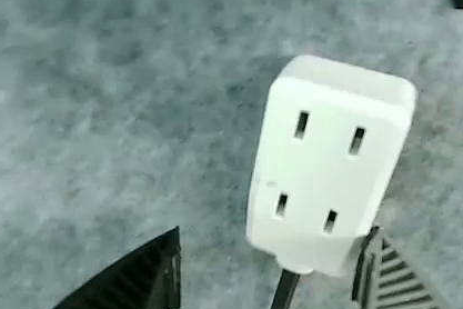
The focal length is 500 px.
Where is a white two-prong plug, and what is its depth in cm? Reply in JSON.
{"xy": [335, 117], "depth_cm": 10.6}
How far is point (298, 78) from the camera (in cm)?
10.7
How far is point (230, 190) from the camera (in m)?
0.14
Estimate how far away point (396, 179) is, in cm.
14.1
